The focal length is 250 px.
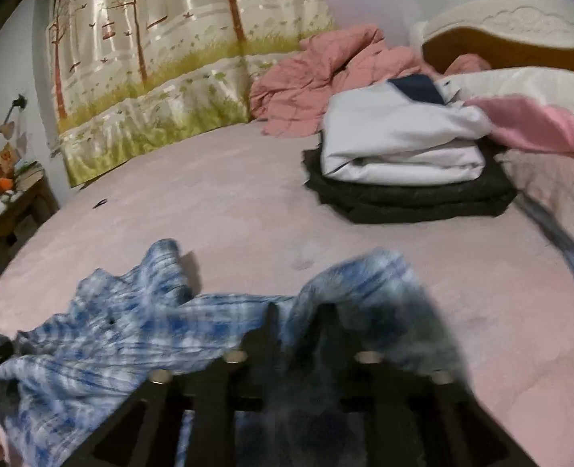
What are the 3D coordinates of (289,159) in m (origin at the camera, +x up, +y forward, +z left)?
(0.167, 0.541, -0.004)

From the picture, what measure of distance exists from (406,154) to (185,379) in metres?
0.28

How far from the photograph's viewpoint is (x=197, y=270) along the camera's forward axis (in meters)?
0.28

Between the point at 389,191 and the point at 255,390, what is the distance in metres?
0.26

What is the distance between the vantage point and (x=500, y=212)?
247 millimetres

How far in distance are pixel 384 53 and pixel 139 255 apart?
77.1cm

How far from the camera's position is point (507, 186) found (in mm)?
223

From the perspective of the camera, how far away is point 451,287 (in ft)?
0.62

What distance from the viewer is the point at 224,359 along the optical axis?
0.241ft

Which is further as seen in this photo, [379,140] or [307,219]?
[307,219]

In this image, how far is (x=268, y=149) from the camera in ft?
2.11

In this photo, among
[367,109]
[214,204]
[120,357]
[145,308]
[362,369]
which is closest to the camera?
[362,369]

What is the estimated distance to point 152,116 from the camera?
1013 millimetres

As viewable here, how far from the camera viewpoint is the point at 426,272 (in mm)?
212

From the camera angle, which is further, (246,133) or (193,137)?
(193,137)

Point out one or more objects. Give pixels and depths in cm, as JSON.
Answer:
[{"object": "curtain", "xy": [160, 79], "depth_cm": 90.7}, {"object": "pink quilt", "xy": [329, 75], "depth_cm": 66.1}]

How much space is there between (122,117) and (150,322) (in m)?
1.25

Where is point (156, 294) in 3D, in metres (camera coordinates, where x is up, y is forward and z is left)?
(-0.062, 0.229, 0.139)
